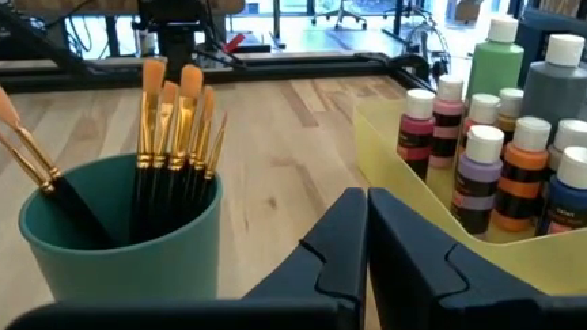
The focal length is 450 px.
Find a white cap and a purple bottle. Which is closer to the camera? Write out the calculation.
White cap: at (582, 165), depth ≈ 30.7 cm
Purple bottle: at (478, 166), depth ≈ 37.5 cm
Comparison: 30.7 < 37.5
Closer: white cap
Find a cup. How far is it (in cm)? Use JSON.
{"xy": [162, 269], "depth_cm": 18.3}
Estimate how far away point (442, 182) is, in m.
0.467
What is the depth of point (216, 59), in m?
0.738
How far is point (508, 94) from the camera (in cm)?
43.2
